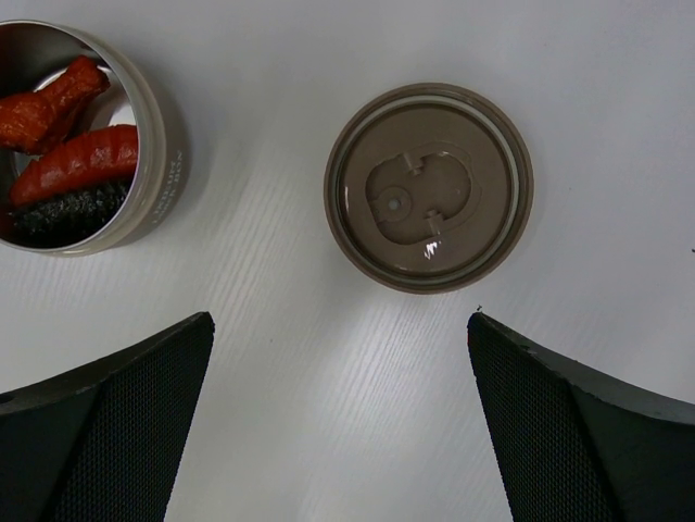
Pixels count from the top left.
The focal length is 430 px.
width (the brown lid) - 4.7 in
